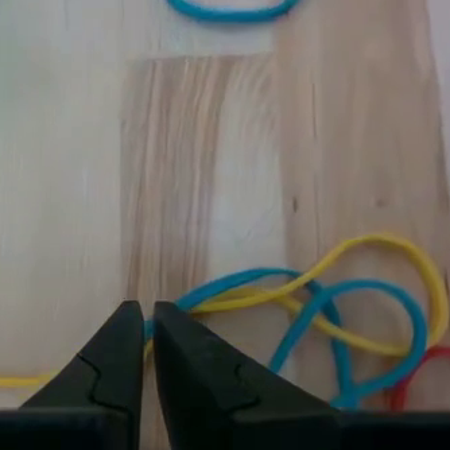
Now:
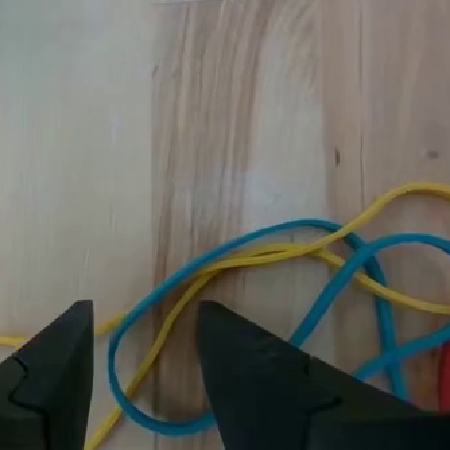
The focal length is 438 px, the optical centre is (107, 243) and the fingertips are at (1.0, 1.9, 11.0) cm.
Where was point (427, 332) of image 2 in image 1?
[380, 372]
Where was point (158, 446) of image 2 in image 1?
out of view
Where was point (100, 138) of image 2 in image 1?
[71, 185]
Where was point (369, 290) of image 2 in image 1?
[327, 333]
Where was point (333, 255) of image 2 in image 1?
[294, 300]
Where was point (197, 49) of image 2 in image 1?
[163, 103]
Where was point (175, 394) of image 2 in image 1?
[148, 437]
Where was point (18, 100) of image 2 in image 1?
out of view
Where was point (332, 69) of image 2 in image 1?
[287, 123]
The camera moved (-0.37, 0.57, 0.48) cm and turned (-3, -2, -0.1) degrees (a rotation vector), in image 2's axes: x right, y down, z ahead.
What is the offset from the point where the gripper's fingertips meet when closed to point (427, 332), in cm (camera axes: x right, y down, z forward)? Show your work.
Match in image 1: (380, 372)
Lens distortion: small
Without the rotation = (380, 372) rotated by (3, 2, 0.1) degrees = (397, 351)
Disparity in x = 397 - 427 = -30 px
Pixels from centre = 397 - 107 = 290 px
Depth = (focal length * move right - pixels from centre * move ahead) / disparity = (438 * (-0.37) - 290 * 0.48) / (-30) = (-162.06 - 139.2) / (-30) = -301.26 / (-30) = 10.0 cm
Right of the camera = (x - centre x) * depth / focal length = (427 - 107) * 10.0 / 438 = 7.3 cm
Down from the camera = (y - centre y) * depth / focal length = (332 - 243) * 10.0 / 438 = 2.0 cm
Offset = (right, down, depth) - fingertips = (7.3, 2.0, 10.0) - (1.0, 1.9, 11.0) = (6.3, 0.1, -1.0) cm
Between the fingers? no
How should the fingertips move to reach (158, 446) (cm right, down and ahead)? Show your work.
Match in image 1: out of view, so can't triangulate
Depth ≈ 11.0 cm
Right of the camera = (x - centre x) * depth / focal length = (158 - 107) * 11.0 / 438 = 1.3 cm
Down from the camera = (y - centre y) * depth / focal length = (446 - 243) * 11.0 / 438 = 5.1 cm
Offset = (right, down, depth) - fingertips = (1.3, 5.1, 11.0) - (1.0, 1.9, 11.0) = (0.3, 3.2, 0.0) cm
Between the fingers? no
